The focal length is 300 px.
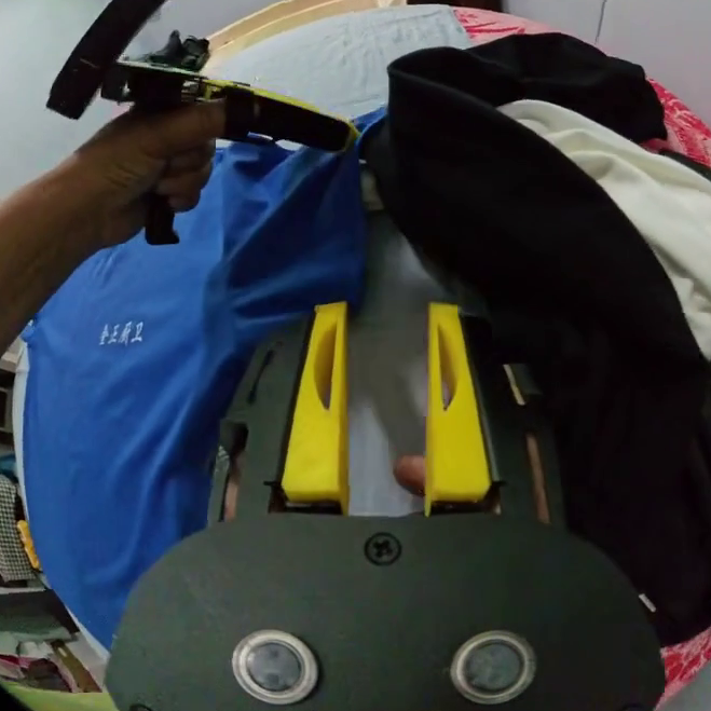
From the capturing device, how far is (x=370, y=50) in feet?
0.961

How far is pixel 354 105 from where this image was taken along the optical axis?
0.873 ft

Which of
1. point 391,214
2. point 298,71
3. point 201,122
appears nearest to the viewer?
point 201,122

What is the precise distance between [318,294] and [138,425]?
0.229m

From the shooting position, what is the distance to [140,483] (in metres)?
0.243

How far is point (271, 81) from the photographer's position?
1.121 ft

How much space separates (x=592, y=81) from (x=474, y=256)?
21.1 cm

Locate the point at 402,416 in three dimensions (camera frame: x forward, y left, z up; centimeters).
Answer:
(18.6, -2.9, -3.9)

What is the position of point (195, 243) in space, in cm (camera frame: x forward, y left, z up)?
(27.4, 16.8, 11.0)

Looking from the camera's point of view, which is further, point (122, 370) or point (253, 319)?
point (122, 370)

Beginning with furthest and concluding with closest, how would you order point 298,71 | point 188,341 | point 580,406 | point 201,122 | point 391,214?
1. point 298,71
2. point 188,341
3. point 391,214
4. point 201,122
5. point 580,406

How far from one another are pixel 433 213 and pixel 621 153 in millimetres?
111

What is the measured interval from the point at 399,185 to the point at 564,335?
126mm

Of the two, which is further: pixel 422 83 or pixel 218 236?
pixel 218 236

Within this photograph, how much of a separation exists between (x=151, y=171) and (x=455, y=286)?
0.662 feet

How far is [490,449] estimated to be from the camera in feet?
0.220

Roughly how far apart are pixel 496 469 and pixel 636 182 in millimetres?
148

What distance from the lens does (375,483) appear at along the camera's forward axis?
0.183 metres

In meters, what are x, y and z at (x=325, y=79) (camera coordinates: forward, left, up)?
(0.299, 0.053, 0.370)

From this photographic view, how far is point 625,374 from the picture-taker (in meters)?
0.076

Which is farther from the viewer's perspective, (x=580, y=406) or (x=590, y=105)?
(x=590, y=105)

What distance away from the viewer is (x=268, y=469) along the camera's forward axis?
6.8cm

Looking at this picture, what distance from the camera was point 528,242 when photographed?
96 mm
